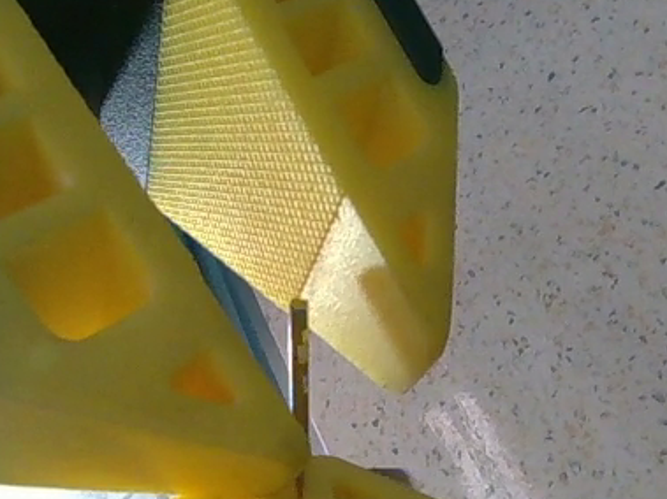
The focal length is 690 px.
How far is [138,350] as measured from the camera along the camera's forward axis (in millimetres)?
61

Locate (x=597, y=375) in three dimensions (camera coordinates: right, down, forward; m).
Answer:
(0.096, 0.046, 0.257)

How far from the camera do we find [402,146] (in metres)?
0.09

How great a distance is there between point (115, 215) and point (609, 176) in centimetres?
24.7

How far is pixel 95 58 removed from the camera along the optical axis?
115mm

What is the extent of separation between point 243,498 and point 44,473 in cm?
2.2

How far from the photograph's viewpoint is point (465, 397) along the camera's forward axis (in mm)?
290

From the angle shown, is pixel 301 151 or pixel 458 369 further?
pixel 458 369

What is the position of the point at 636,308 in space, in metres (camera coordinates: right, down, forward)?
(0.108, 0.021, 0.253)

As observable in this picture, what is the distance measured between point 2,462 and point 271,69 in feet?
0.17

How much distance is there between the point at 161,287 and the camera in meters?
0.06

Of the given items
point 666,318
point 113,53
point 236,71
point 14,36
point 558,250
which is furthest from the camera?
point 558,250

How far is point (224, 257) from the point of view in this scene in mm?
112

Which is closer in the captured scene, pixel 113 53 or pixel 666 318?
pixel 113 53

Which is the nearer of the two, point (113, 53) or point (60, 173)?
point (60, 173)

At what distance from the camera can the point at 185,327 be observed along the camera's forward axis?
2.53 inches

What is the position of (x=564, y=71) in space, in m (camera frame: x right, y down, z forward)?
(0.099, -0.077, 0.301)

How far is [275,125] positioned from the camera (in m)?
0.08

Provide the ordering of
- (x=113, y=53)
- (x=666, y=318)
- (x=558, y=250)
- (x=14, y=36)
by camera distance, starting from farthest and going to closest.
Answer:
(x=558, y=250), (x=666, y=318), (x=113, y=53), (x=14, y=36)

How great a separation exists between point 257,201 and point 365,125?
0.02 m

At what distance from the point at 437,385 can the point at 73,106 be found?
10.07 inches

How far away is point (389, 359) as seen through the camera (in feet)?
0.29
